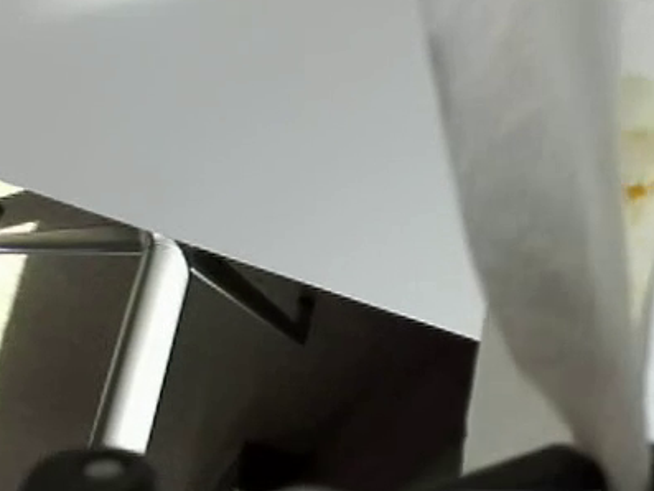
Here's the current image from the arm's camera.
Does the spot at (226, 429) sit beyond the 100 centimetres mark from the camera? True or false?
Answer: True.
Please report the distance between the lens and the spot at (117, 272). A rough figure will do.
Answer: Approx. 77 inches.
